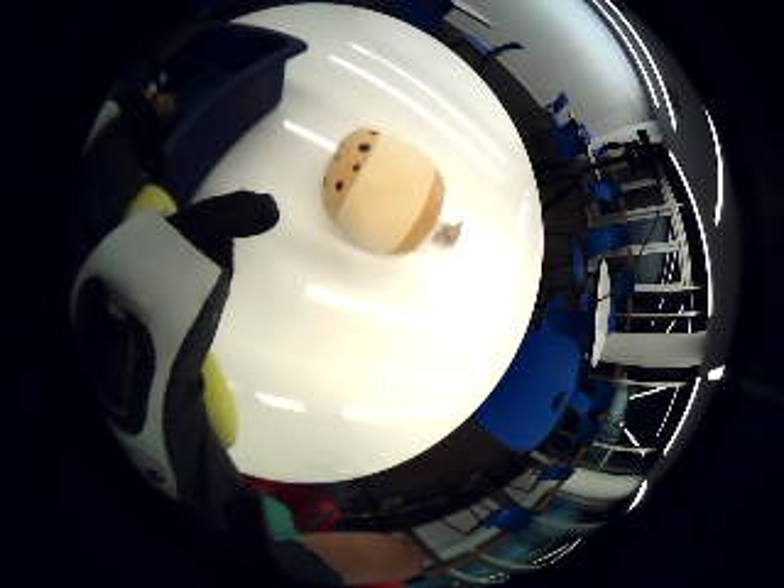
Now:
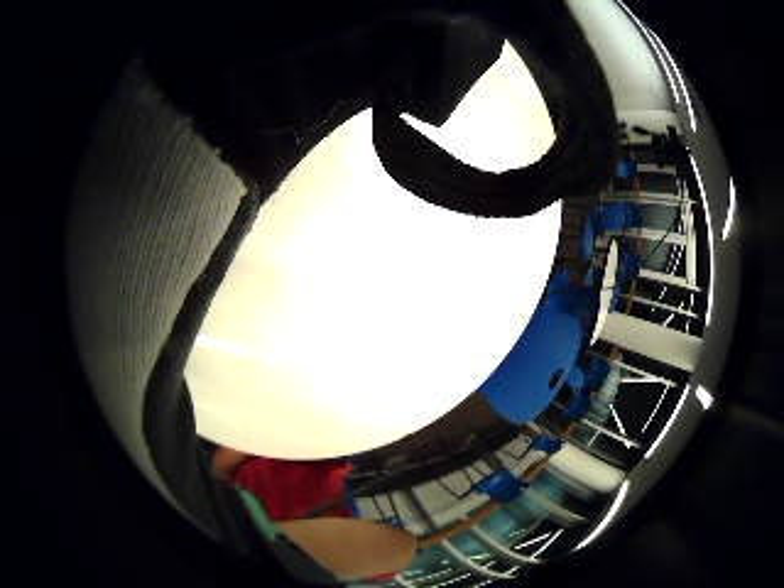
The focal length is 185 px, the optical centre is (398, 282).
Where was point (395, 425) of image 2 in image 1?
[389, 445]
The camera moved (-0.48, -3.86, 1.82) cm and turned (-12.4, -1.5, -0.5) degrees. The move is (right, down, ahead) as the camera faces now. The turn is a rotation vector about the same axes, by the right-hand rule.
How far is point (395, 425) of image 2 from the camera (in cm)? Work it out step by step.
Match in image 1: (389, 445)
Lens distortion: too large to triangulate
Depth ~ 26.6 cm
